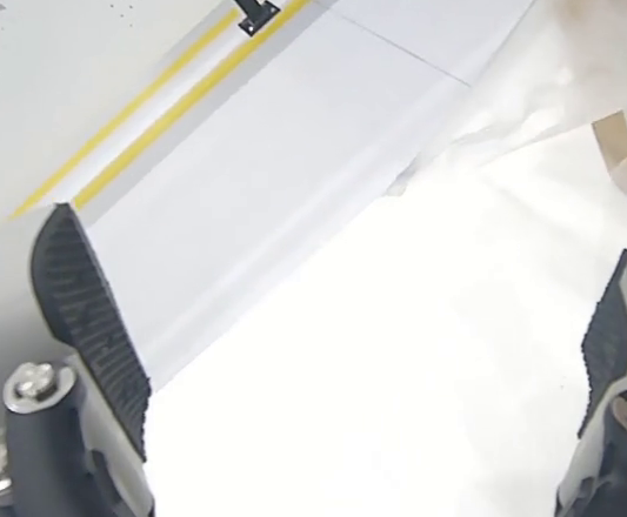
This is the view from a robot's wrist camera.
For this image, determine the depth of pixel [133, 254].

It's roughly 60.9 inches from the lens.

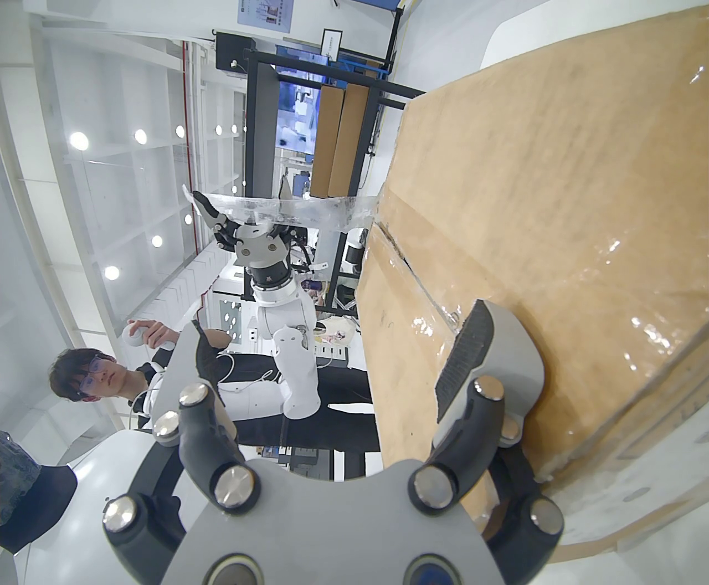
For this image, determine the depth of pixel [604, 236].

It's roughly 2.6 inches from the lens.

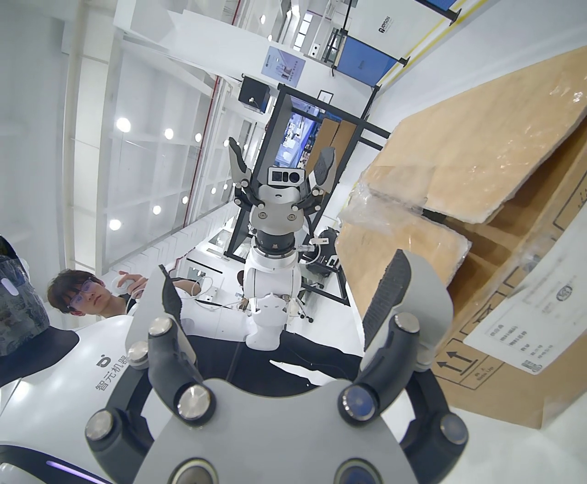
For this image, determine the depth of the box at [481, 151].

It's roughly 5.6 inches from the lens.

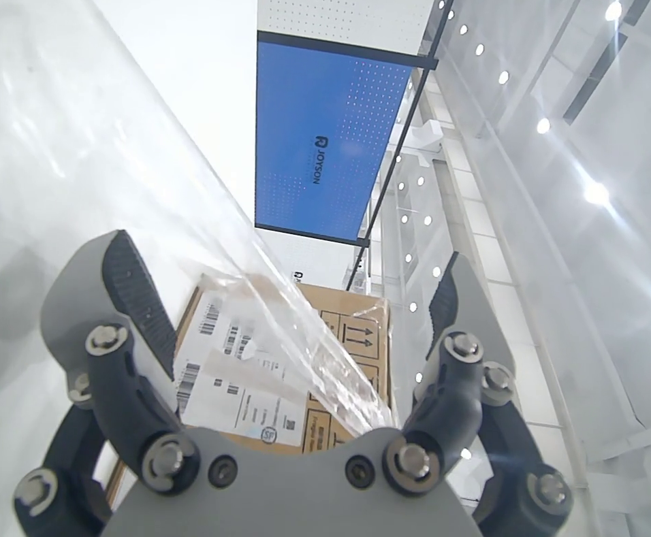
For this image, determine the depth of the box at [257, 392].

It's roughly 9.1 inches from the lens.

